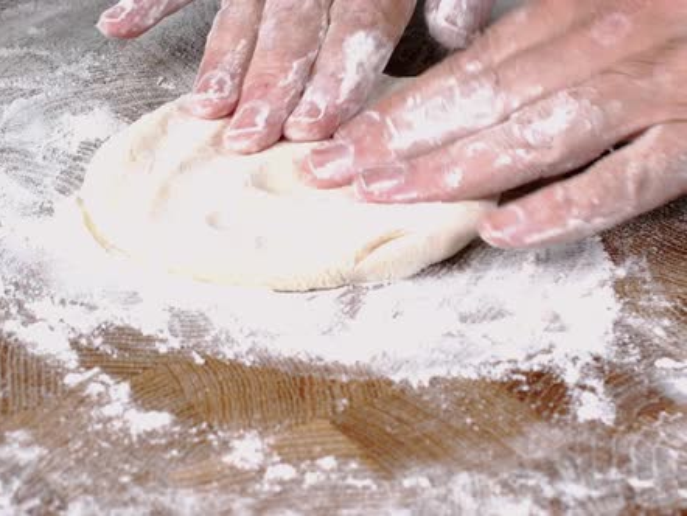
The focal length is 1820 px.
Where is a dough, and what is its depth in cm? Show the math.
Pixel: (254, 213)
Edges: (86, 179), (465, 244)
Size in the image = √((465 − 86)² + (244 − 179)²) = 385 px
Actual size ≈ 12.8 cm
Distance = focal length × actual size / size in the image = 1820 × 12.8 / 385 = 60.5 cm
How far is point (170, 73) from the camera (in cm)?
72.6
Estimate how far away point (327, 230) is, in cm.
59.9
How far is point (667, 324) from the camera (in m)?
0.572
